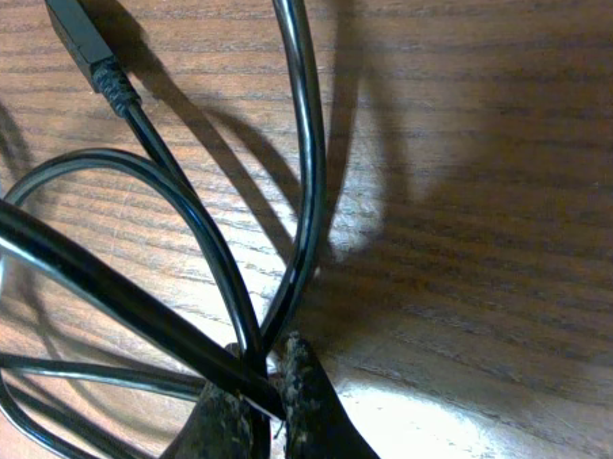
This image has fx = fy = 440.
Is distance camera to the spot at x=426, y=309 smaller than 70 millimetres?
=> no
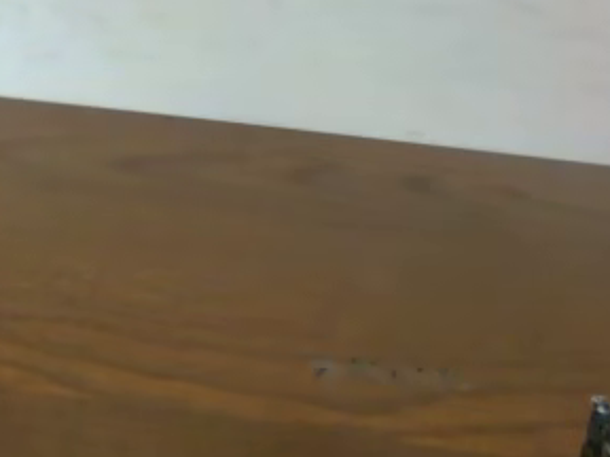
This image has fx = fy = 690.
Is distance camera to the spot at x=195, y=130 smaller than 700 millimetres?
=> yes
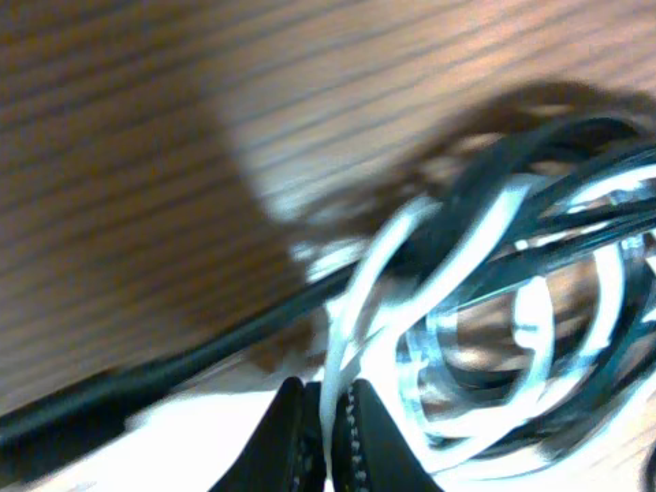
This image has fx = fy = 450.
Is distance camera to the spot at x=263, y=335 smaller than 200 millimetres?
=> yes
